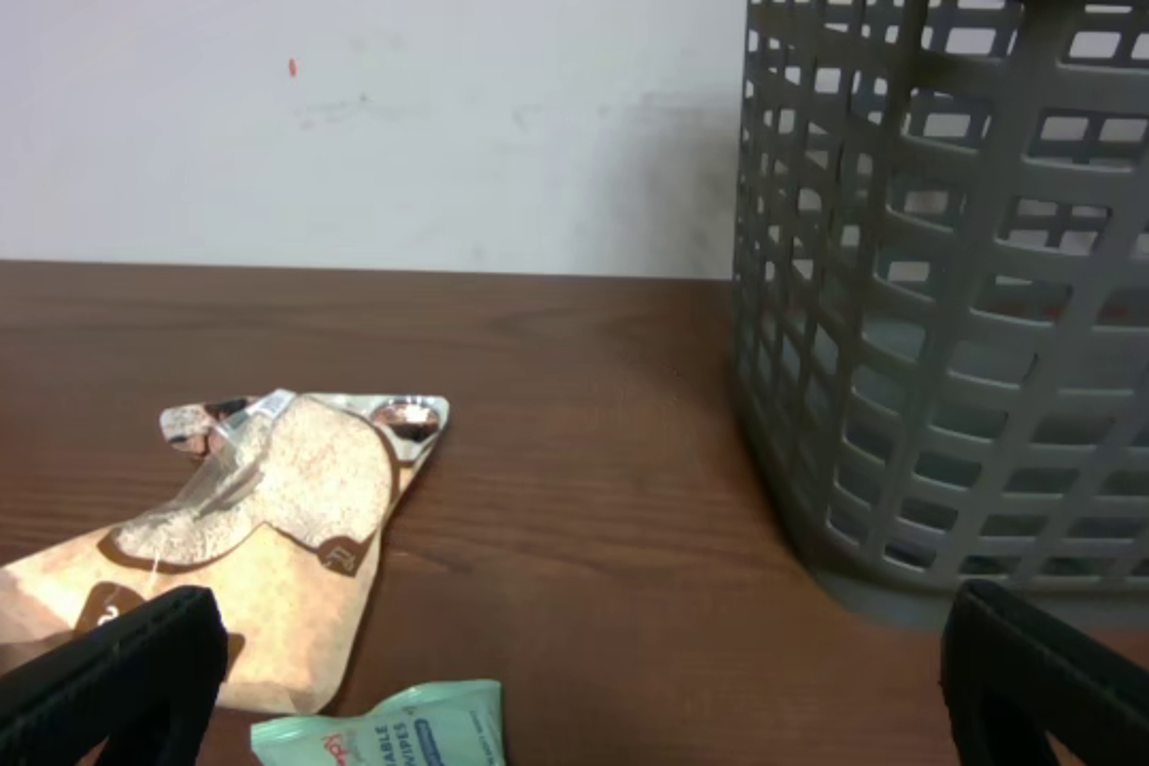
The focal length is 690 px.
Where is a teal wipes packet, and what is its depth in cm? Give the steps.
Position in the image: (433, 726)
Opposite edges: (258, 723), (498, 723)
Size in pixels = 498 - 258 = 240 px
True size ≈ 8.1 cm
Depth = focal length × true size / size in pixels = 690 × 8.1 / 240 = 23.3 cm
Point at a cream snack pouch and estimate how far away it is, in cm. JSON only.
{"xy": [262, 535], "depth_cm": 30.9}
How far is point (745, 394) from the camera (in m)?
0.409
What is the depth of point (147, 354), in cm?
48.7
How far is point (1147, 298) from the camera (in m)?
0.200
